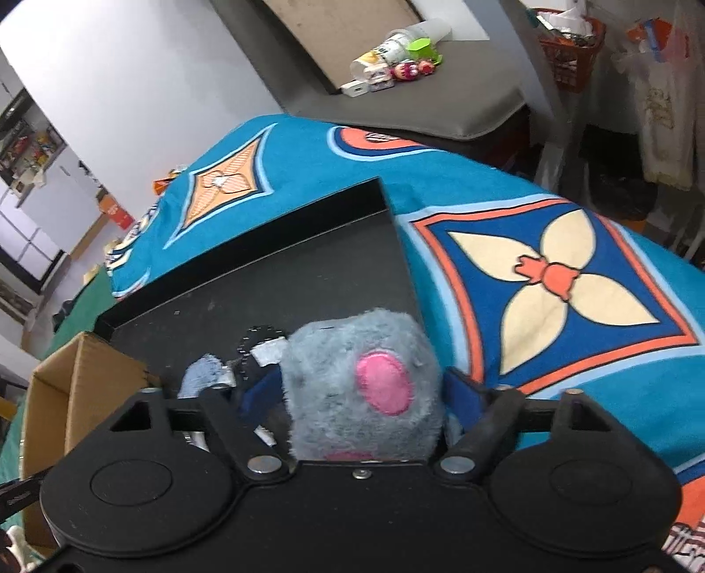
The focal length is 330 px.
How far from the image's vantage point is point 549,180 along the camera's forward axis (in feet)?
1.474

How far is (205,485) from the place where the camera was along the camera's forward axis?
0.046 m

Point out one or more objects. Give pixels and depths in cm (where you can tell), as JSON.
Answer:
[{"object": "black tray", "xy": [282, 282], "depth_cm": 25.0}, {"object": "box", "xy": [79, 383]}]

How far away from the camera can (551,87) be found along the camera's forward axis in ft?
0.949

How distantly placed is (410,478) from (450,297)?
150 millimetres

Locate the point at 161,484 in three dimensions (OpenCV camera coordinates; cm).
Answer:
(-3.6, 3.5, 4.3)

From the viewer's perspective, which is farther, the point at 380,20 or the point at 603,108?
the point at 380,20

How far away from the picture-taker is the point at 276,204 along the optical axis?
12.65 inches

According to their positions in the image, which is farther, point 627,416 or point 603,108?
point 603,108

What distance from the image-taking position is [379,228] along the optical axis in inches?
9.42

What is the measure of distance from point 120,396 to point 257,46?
597mm

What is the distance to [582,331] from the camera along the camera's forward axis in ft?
0.509

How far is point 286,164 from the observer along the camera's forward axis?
0.357m

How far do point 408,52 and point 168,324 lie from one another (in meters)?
0.573

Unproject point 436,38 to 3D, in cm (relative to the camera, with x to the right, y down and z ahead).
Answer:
(15.6, -52.4, 52.4)

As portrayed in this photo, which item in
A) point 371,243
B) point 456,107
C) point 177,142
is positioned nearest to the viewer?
point 371,243

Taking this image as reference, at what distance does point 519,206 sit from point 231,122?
143.0 centimetres

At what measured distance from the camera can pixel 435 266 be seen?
20.6 centimetres
